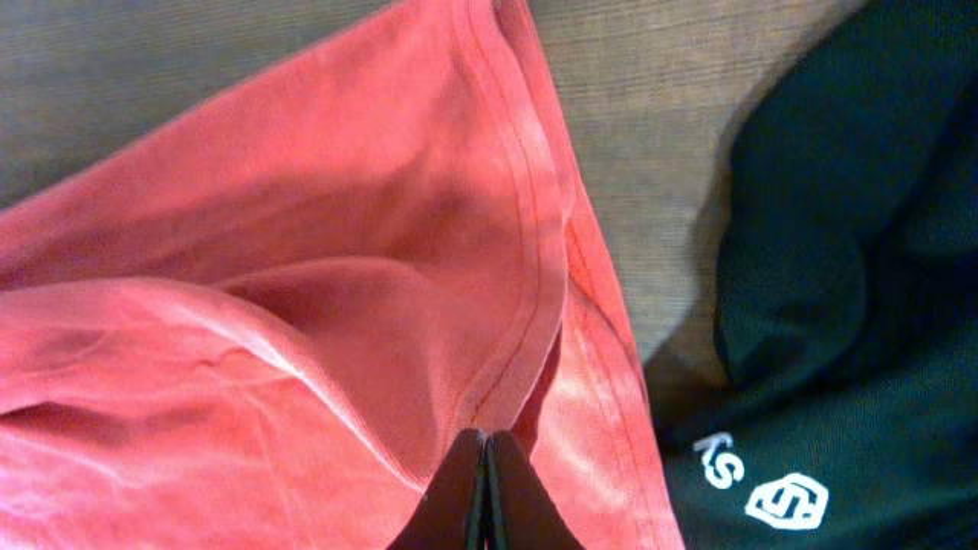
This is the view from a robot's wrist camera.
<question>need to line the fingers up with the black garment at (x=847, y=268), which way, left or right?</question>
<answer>Right</answer>
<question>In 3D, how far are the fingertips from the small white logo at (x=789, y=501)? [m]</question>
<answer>0.116 m</answer>
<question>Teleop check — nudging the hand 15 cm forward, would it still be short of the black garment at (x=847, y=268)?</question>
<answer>Nope</answer>
